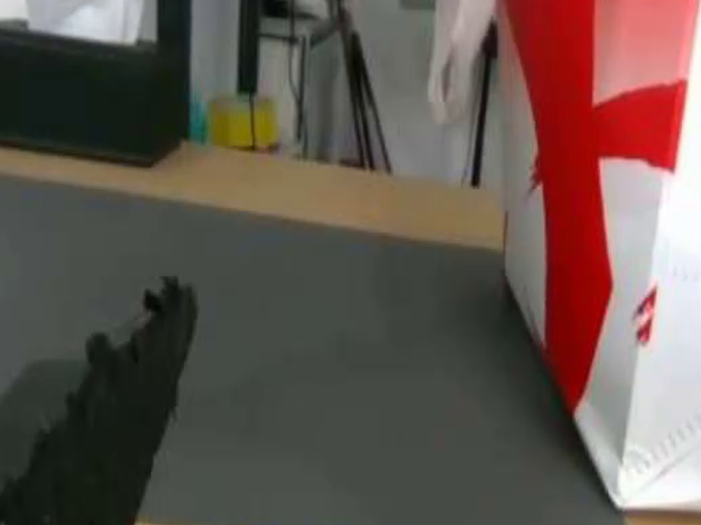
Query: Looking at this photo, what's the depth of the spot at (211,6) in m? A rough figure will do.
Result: 1.53
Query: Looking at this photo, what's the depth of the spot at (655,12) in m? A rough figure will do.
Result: 0.30
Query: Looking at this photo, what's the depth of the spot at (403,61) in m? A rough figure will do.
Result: 3.04
